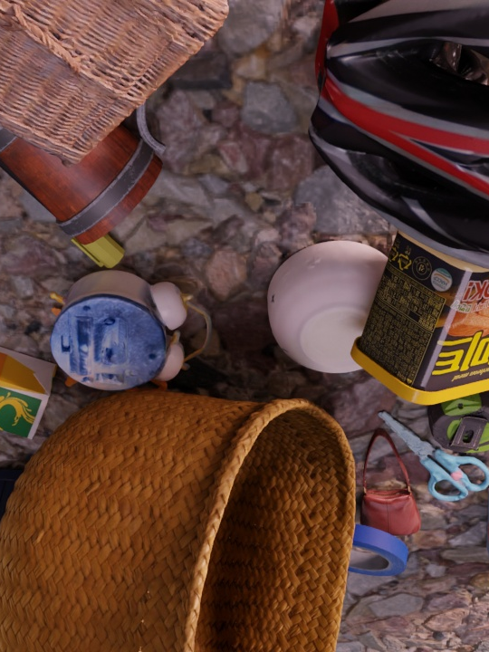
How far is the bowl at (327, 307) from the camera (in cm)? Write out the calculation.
Edges: (328, 241), (328, 373)
True size: about 10.0 cm
Size in the image = 373 - 241 = 132 px
Focal length: about 830 px
Depth = focal length * true size / size in the image = 830 * 10.0 / 132 = 62.9 cm
